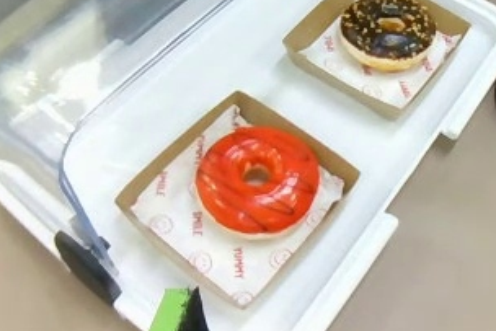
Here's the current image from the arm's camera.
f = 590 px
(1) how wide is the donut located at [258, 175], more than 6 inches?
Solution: No.
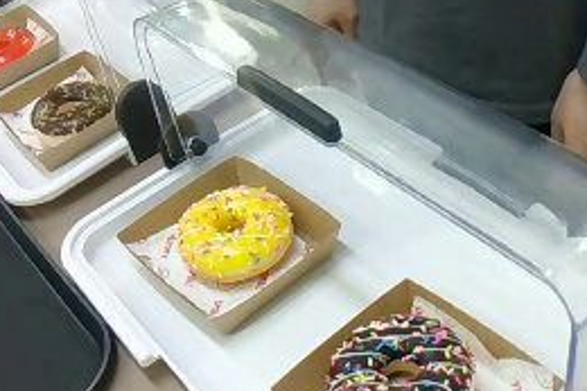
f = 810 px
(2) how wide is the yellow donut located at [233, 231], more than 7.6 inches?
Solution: No.
